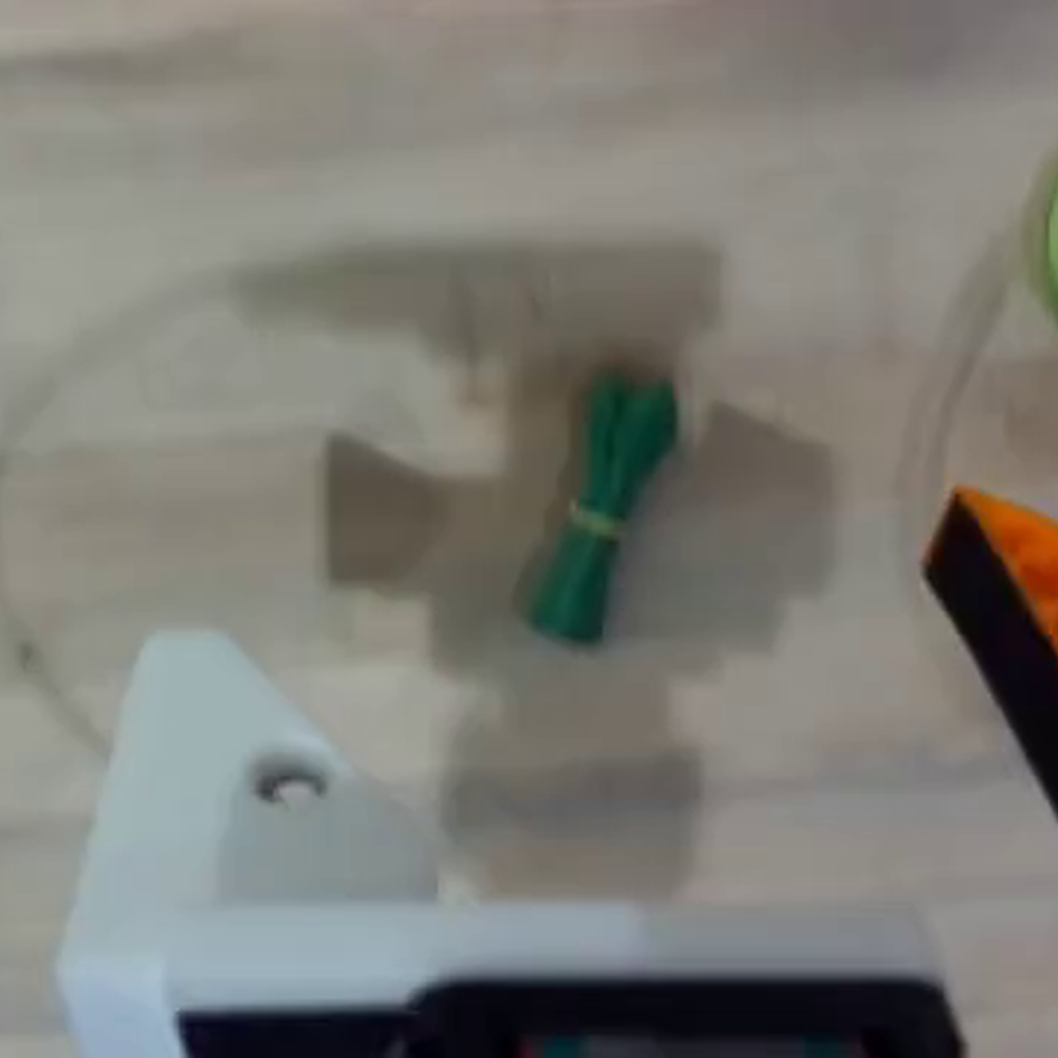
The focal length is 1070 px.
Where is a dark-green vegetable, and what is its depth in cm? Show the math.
Location: (595, 506)
Endpoints: (568, 643), (644, 371)
Apparent size = sqrt((644 - 568)**2 + (643 - 371)**2) = 282 px
Actual size ~ 10.8 cm
Distance from the camera = focal length * actual size / apparent size = 1070 * 10.8 / 282 = 41.0 cm
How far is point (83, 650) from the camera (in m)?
0.414
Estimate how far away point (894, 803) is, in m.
0.412
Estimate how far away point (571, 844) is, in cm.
41.4
